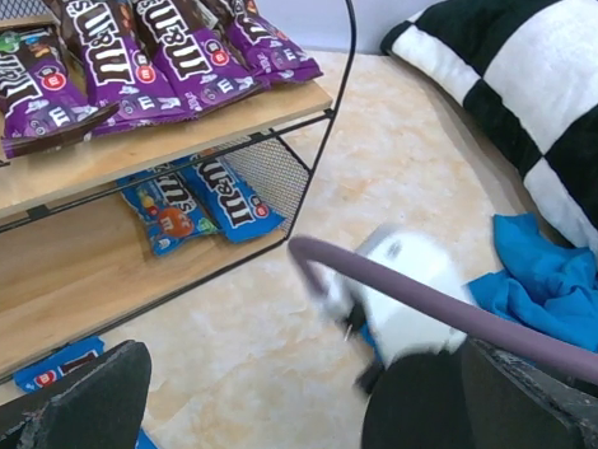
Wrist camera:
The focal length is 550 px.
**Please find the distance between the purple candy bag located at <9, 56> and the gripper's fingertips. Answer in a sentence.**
The distance from the fingertips to the purple candy bag located at <9, 56> is 28.1 centimeters.

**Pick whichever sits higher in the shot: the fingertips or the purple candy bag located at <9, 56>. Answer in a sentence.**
In the shot, the purple candy bag located at <9, 56> appears higher than the fingertips.

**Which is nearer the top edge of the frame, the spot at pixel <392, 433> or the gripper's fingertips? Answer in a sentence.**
The gripper's fingertips are closer to the top edge than the spot at pixel <392, 433>.

